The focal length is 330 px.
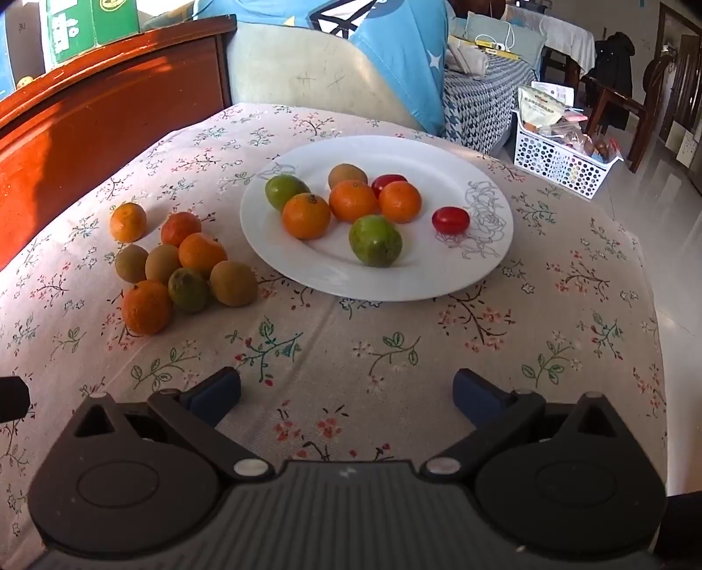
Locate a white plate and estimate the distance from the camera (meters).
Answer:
[439, 281], 0.184 meters

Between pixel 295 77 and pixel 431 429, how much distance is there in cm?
43.9

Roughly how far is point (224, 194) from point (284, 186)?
8.4cm

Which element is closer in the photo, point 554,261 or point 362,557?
point 362,557

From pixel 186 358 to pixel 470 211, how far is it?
0.221 metres

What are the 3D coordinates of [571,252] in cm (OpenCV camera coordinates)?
(18.5, -3.5, 22.1)

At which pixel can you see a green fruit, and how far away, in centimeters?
[189,292], 16.9 centimeters

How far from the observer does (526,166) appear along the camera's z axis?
103.2 cm

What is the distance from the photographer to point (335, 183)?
23.7 centimetres

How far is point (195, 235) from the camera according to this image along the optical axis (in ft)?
0.624

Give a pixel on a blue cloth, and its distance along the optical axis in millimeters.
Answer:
(406, 48), 275 millimeters

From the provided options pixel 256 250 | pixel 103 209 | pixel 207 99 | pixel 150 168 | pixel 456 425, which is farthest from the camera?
pixel 207 99

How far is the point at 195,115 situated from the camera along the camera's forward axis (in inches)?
15.66

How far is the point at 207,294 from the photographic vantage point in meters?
0.178

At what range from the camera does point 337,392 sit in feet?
0.502

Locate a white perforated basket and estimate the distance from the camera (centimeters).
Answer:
[557,162], 92.7 centimeters

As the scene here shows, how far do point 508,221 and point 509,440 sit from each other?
7.67 inches

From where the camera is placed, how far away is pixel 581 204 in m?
0.265

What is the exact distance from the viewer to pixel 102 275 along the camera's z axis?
207 mm

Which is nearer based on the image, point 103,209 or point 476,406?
point 476,406

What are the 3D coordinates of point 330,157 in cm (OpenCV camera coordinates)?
(-1.5, -12.8, 28.4)
